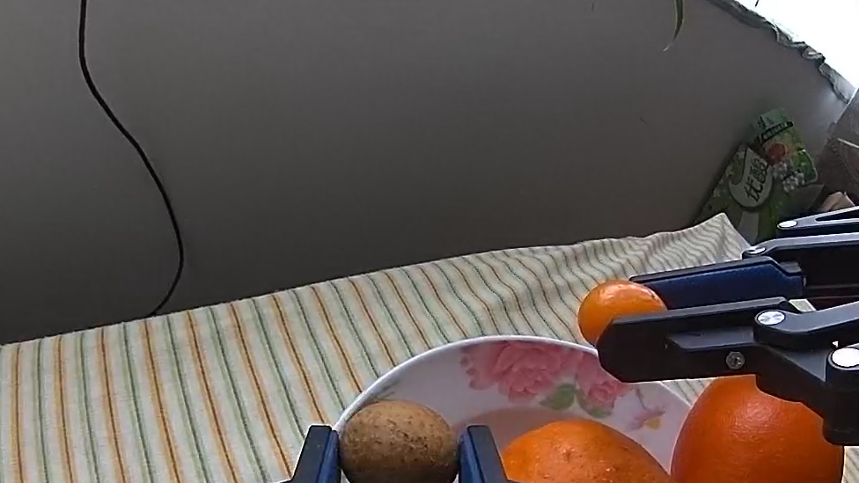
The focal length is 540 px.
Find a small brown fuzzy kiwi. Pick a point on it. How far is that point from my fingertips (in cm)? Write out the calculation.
Where the fingertips would meet: at (398, 443), depth ≈ 13.1 cm
Small brown fuzzy kiwi: at (398, 447), depth ≈ 11.2 cm
Forward = object depth - fingertip depth = 11.2 - 13.1 = -1.9 cm
Right of the fingertips ≈ 0.0 cm
Down from the fingertips ≈ -0.4 cm
Distance = √(forward² + right² + down²) = √((-1.9)² + 0.0² + (-0.4)²) = 1.9 cm
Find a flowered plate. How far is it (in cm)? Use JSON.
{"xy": [510, 387], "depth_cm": 19.9}
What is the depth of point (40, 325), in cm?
37.4
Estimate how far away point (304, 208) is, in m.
0.43
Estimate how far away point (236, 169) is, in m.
0.38
